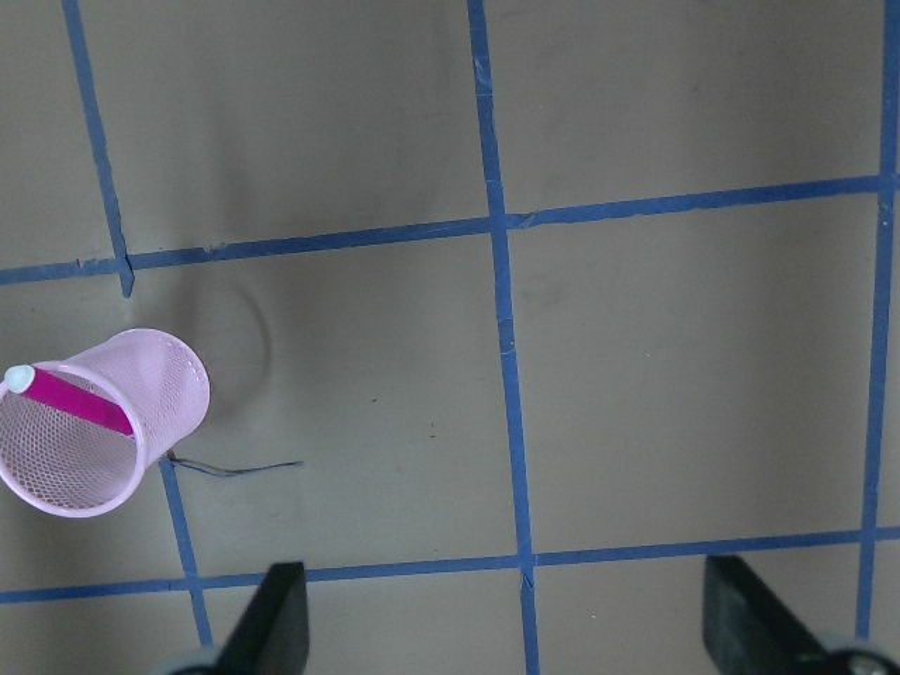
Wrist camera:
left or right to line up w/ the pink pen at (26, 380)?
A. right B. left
B
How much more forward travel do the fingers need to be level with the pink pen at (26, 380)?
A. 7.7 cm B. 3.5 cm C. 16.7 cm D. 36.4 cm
C
